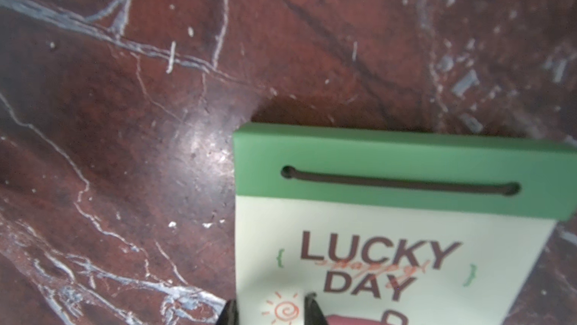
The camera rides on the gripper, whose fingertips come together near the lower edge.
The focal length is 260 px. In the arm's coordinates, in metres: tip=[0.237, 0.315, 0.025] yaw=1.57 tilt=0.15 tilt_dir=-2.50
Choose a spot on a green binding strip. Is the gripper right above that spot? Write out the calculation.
Green binding strip: pixel (554, 171)
Spot straight below the gripper: (271, 312)
Gap right in the image ≈ 0.074 m
Gap up in the image ≈ 0.056 m
Image right, in the arm's axes = (cos(yaw), sin(yaw)) = (cos(1.57), sin(1.57)) = (0.001, 1.000)
Image up, in the arm's axes = (-sin(yaw), cos(yaw)) = (-1.000, 0.001)
Move = gap right · image right + gap up · image up = 0.074 · (0.001, 1.000) + 0.056 · (-1.000, 0.001) = (-0.056, 0.074) m
Goal = tip + move = (0.237, 0.315) + (-0.056, 0.074) = (0.181, 0.389) m
Length of the move = √((-0.056)² + 0.074²) = 0.093 m
Lined up (within 0.02 m)? 0.093 ≥ 0.02, so no
